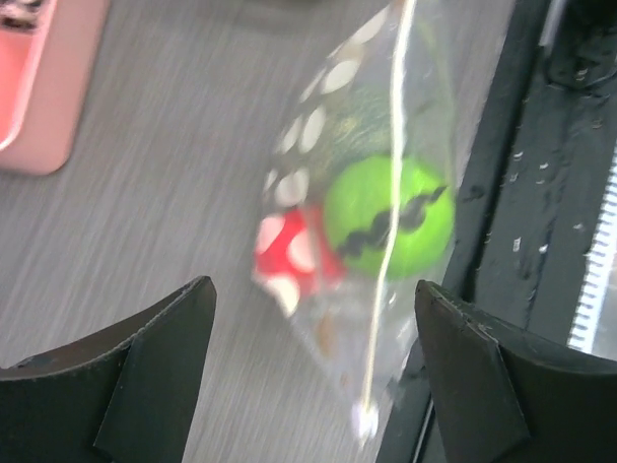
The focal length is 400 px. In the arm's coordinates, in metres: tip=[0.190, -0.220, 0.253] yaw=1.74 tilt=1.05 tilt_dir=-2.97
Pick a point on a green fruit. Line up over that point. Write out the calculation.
Green fruit: pixel (429, 215)
Spot straight below the gripper: (317, 299)
Gap right in the picture ≈ 0.063 m
Gap up in the picture ≈ 0.043 m
Picture right, in the arm's axes = (cos(yaw), sin(yaw)) = (cos(1.74), sin(1.74)) = (-0.168, 0.986)
Picture up, in the arm's axes = (-sin(yaw), cos(yaw)) = (-0.986, -0.168)
Move = gap right * picture right + gap up * picture up = 0.063 * (-0.168, 0.986) + 0.043 * (-0.986, -0.168) = (-0.053, 0.055) m
Goal = tip + move = (0.190, -0.220) + (-0.053, 0.055) = (0.137, -0.165) m
Distance to move = sqrt((-0.053)^2 + 0.055^2) = 0.076 m
Already lined up (within 0.02 m)? 0.076 >= 0.02, so no
